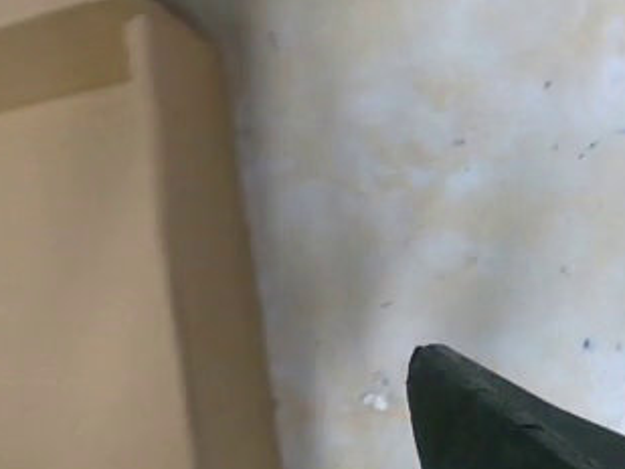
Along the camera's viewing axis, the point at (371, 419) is 25 cm out.
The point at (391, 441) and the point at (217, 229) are 9 cm apart.
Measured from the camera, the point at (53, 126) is 28 cm away.
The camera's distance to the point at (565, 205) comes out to 24 cm.
